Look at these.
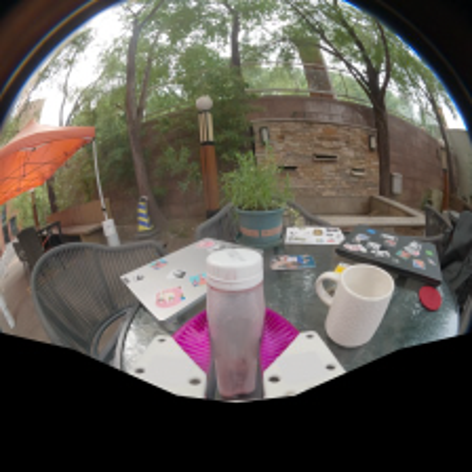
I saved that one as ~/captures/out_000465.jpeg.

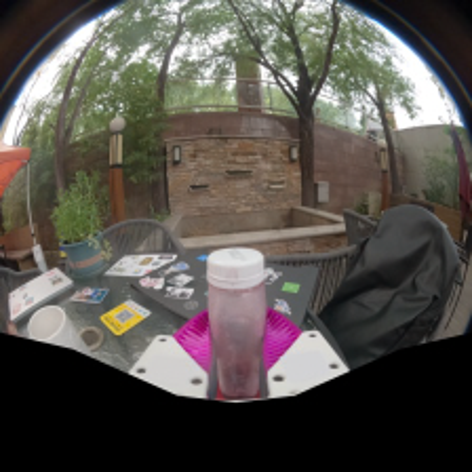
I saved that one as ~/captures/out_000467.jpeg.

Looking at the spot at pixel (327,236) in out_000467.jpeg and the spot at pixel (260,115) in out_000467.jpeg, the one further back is the spot at pixel (260,115) in out_000467.jpeg.
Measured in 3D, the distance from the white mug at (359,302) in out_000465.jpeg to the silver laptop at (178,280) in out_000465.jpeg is 0.33 meters.
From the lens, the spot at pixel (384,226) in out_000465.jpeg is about 1.90 meters away.
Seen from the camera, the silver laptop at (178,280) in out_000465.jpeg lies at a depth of 0.37 meters.
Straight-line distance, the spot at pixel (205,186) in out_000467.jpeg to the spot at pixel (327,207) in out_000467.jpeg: 2.78 meters.
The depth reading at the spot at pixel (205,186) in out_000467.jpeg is 3.33 meters.
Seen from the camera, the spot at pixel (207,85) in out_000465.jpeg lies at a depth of 2.23 meters.
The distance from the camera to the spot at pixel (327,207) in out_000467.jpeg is 3.91 meters.
